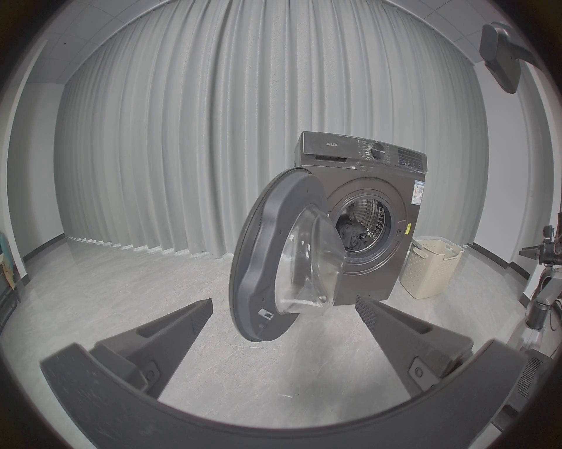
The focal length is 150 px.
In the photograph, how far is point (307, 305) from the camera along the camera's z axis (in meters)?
0.284

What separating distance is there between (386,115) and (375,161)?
82.7cm

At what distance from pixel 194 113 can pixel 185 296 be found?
1270mm

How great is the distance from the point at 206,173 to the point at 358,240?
1.058 m

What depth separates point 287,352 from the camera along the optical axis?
1.735 ft

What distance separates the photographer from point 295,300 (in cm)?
28.4

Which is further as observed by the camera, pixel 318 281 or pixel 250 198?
pixel 250 198

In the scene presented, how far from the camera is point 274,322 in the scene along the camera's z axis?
0.293m

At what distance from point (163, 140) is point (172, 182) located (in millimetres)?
347

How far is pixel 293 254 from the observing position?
283 millimetres

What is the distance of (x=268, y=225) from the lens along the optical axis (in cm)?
23.6

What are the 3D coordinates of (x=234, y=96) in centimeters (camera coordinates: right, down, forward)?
(-31.4, -88.7, 83.2)

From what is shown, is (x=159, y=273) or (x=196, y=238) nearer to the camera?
(x=159, y=273)

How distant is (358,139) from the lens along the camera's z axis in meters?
0.489

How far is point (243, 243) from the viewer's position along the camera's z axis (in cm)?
21.8

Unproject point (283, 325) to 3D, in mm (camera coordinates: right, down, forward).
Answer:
(10, 252, 339)

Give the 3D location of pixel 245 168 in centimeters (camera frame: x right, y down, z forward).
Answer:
(-24.8, -40.3, 104.7)

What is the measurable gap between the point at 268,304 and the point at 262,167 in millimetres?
942

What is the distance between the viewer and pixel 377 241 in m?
0.694

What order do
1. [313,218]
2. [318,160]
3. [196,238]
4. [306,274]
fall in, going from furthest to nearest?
[196,238]
[318,160]
[313,218]
[306,274]

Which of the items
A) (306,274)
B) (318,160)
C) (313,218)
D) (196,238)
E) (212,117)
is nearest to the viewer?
(306,274)

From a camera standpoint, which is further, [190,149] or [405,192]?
[190,149]

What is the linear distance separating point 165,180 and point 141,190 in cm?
32.2
